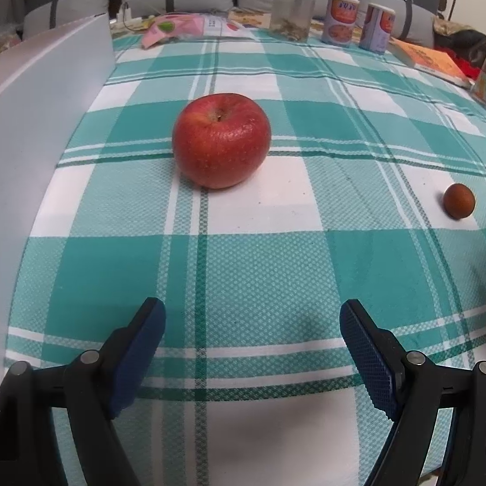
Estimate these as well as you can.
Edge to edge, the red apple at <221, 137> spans 6 centimetres.
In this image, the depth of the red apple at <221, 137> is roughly 15 centimetres.
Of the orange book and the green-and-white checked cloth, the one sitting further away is the orange book.
